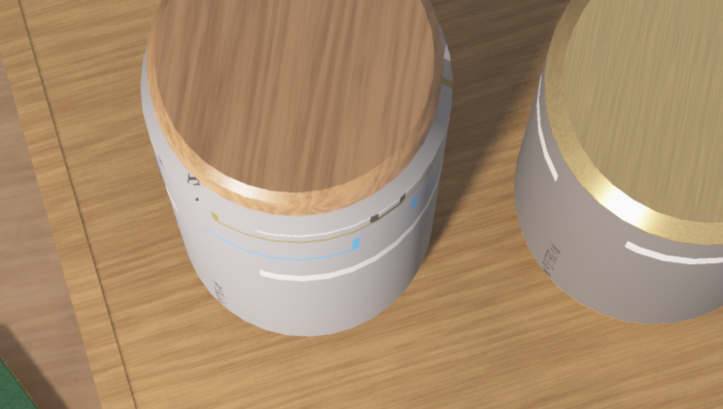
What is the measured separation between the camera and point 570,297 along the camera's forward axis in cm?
63.1

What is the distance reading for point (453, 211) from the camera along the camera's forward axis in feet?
2.09

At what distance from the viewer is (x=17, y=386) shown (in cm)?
123.3

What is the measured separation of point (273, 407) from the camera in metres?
0.62

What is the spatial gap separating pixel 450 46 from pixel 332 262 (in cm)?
13.2

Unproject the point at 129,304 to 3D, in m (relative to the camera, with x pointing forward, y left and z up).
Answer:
(0.630, 0.063, -0.027)

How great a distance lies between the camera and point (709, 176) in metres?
0.53

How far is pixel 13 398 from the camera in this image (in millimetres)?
1231

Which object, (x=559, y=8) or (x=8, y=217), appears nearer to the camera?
(x=559, y=8)

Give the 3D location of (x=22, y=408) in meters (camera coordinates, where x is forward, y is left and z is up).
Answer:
(1.230, 0.179, -0.108)

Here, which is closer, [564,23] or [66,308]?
[564,23]

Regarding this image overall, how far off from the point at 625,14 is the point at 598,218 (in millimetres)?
48

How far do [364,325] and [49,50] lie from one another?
0.12 metres

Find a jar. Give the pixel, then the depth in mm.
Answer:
(300,150), 484 mm

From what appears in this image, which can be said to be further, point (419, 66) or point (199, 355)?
point (199, 355)

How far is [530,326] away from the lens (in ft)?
2.06

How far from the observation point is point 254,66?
0.49 meters

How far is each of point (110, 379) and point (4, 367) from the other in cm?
62.3
